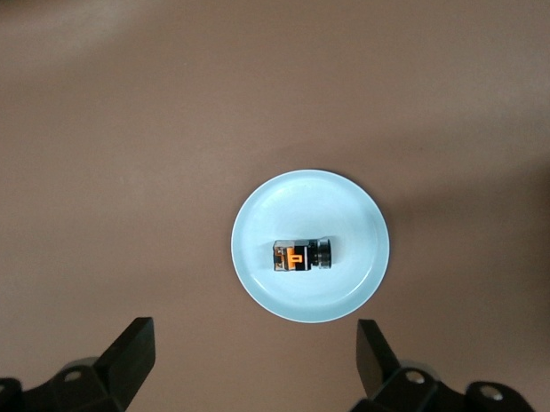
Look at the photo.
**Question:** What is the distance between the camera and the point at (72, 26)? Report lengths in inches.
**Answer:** About 16.6 in

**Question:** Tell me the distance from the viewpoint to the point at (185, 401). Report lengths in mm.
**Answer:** About 472 mm

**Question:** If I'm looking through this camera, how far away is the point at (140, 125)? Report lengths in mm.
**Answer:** About 426 mm

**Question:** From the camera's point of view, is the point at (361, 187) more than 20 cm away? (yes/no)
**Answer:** Yes

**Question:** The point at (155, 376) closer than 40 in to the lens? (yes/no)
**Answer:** Yes

